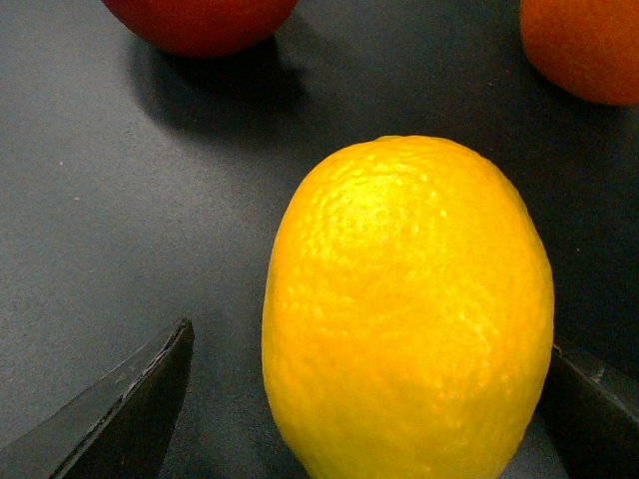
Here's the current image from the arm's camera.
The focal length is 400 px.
<question>Would the gripper be moving away from the round orange fruit seen at (589, 45) if it traveled left? True or false?</question>
<answer>true</answer>
<question>Does forward motion of 60mm put the gripper's fingertips on the near side of the point level with the round orange fruit seen at (589, 45)? True or false?</question>
<answer>true</answer>
<question>Sideways direction to move the gripper toward the round red fruit seen at (201, 20)?</question>
<answer>left</answer>
